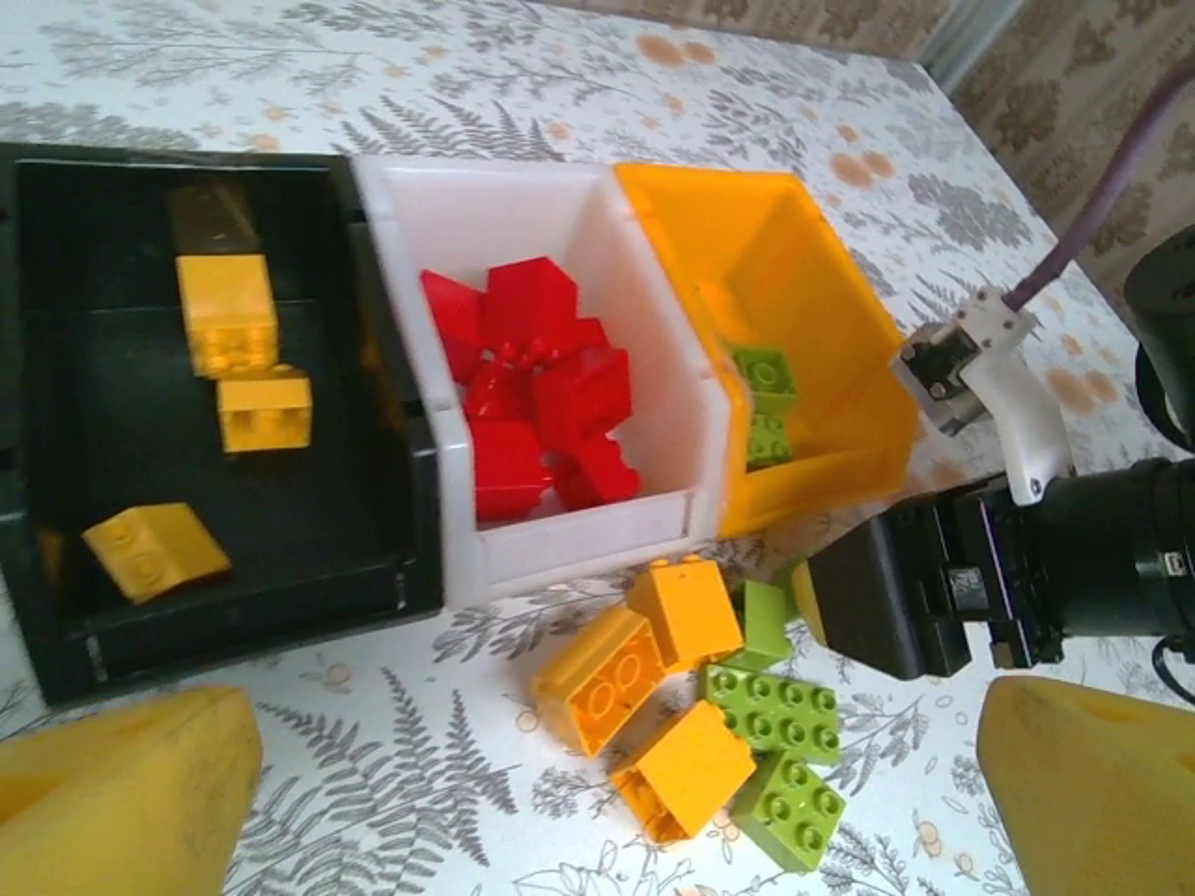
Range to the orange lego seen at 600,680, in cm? 27.1 centimeters
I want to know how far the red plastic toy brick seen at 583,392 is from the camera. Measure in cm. 30.6 centimeters
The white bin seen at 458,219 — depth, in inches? 13.0 inches
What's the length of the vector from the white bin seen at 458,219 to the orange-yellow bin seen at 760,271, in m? 0.186 meters
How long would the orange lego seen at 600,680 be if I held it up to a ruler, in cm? 5.4 centimeters
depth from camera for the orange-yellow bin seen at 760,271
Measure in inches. 16.8 inches
